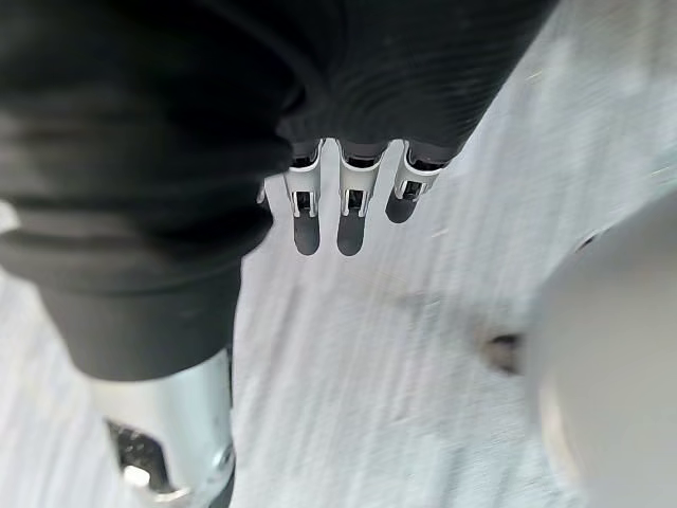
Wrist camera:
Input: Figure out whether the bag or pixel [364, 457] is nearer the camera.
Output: I can't see the bag here.
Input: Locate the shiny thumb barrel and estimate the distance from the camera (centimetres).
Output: [175, 434], 5.4 centimeters
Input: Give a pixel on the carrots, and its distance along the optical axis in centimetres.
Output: I don't see the carrots anywhere in the frame.
